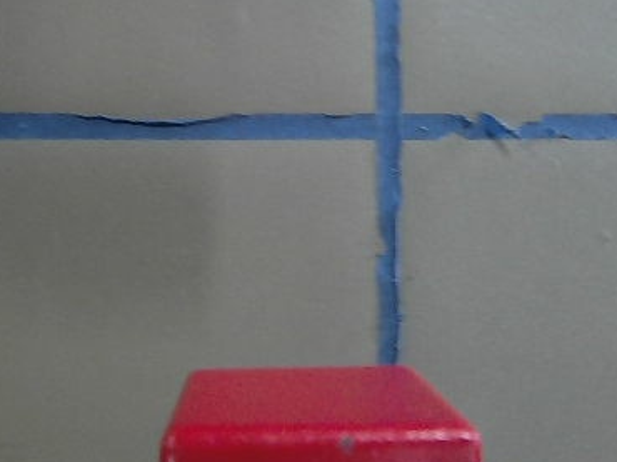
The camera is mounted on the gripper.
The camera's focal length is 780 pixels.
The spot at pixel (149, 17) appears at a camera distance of 28.3 centimetres.
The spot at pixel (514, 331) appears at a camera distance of 29.4 centimetres.
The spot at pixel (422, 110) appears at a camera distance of 29.2 centimetres.
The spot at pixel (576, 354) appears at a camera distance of 29.6 centimetres.
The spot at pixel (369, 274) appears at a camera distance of 28.8 centimetres.
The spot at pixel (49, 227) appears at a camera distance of 27.7 centimetres.
